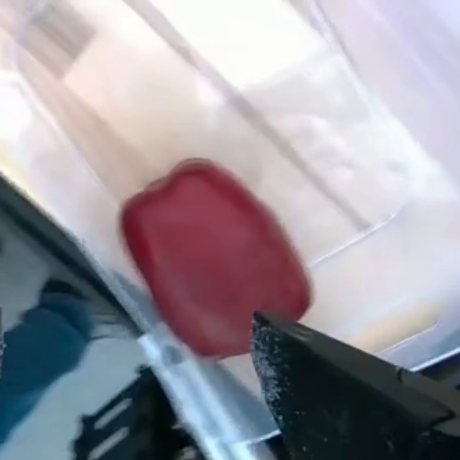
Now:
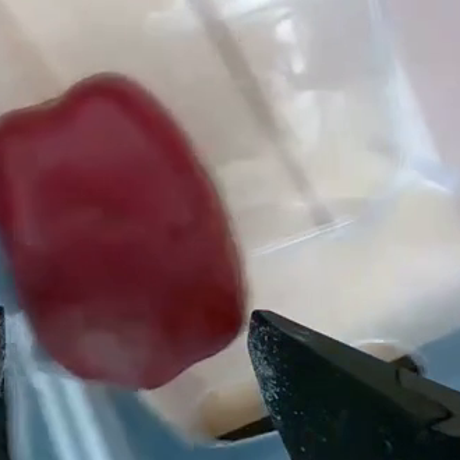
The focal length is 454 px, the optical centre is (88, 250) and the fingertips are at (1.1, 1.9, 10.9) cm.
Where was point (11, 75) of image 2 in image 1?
[125, 174]
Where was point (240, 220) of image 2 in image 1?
[301, 241]
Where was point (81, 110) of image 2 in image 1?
[179, 186]
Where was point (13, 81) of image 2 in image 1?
[127, 178]
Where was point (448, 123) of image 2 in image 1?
[437, 144]
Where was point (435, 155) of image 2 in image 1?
[436, 168]
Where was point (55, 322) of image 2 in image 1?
[184, 323]
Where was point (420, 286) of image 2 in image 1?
[458, 268]
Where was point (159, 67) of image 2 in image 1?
[216, 144]
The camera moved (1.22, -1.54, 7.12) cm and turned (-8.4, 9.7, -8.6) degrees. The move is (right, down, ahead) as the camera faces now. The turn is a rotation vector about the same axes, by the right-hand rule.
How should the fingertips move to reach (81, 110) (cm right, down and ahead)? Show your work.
Match in image 1: (179, 186)
Lens distortion: small
With the camera's turn undone = (179, 186) rotated by (8.4, -9.7, 8.6) degrees = (116, 127)
Shift in x = 116 - 81 = 35 px
Pixels from centre = 116 - 88 = 28 px
Depth = (focal length * move right - pixels from centre * move ahead) / shift = (454 * 1.22 - 28 * 7.12) / 35 = (553.88 - 199.36) / 35 = 354.52 / 35 = 10.1 cm
Right of the camera = (x - centre x) * depth / focal length = (81 - 88) * 10.1 / 454 = -0.2 cm
Down from the camera = (y - centre y) * depth / focal length = (110 - 250) * 10.1 / 454 = -3.1 cm
Offset = (right, down, depth) - fingertips = (-0.2, -3.1, 10.1) - (1.1, 1.9, 10.9) = (-1.3, -5.0, -0.8) cm
If I closed now, would that point be between the fingertips? no
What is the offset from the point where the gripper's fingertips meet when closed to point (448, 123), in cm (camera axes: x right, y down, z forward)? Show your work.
Match in image 1: (437, 144)
Lens distortion: small
With the camera's turn undone = (437, 144) rotated by (8.4, -9.7, 8.6) degrees = (353, 132)
Shift in x = 353 - 448 = -95 px
Pixels from centre = 353 - 88 = 265 px
Depth = (focal length * move right - pixels from centre * move ahead) / shift = (454 * 1.22 - 265 * 7.12) / (-95) = (553.88 - 1886.8) / (-95) = -1332.92 / (-95) = 14.0 cm
Right of the camera = (x - centre x) * depth / focal length = (448 - 88) * 14.0 / 454 = 11.1 cm
Down from the camera = (y - centre y) * depth / focal length = (123 - 250) * 14.0 / 454 = -3.9 cm
Offset = (right, down, depth) - fingertips = (11.1, -3.9, 14.0) - (1.1, 1.9, 10.9) = (10.0, -5.8, 3.1) cm
If I closed now, would that point be between the fingertips? no
